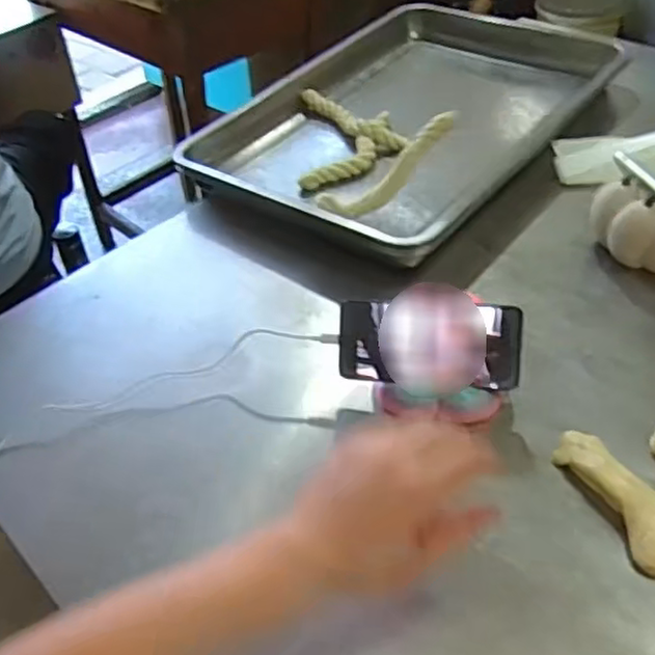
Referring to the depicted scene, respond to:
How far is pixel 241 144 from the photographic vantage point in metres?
1.062

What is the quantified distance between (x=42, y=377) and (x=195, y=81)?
0.826 m

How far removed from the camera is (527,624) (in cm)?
52.5

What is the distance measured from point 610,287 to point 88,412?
60.0 cm

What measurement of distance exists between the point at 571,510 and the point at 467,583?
0.108m

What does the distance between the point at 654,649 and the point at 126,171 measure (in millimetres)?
2454

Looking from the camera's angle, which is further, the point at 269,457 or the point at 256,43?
the point at 256,43

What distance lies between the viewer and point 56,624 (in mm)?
382

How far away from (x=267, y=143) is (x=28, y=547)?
69.4 cm

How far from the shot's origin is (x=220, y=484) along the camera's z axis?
0.691 m

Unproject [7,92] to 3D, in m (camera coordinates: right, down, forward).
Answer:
(-0.723, -0.531, 1.527)

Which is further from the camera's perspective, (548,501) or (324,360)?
(324,360)

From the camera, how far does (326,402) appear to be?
2.477ft

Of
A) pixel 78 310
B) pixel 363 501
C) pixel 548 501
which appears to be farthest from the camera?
pixel 78 310

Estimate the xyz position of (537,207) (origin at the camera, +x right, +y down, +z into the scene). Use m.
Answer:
(0.264, -0.153, 0.905)

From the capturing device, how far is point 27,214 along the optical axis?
1077 millimetres

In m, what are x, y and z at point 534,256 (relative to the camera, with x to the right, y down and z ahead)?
(0.244, -0.084, 0.852)

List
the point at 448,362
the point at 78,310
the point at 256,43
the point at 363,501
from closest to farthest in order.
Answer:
1. the point at 363,501
2. the point at 448,362
3. the point at 78,310
4. the point at 256,43

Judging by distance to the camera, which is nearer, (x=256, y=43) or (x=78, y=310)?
(x=78, y=310)

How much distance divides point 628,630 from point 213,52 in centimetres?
119.1

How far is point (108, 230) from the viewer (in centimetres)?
218.0

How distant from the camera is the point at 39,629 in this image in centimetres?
37.6

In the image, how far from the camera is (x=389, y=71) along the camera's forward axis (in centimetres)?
121.5
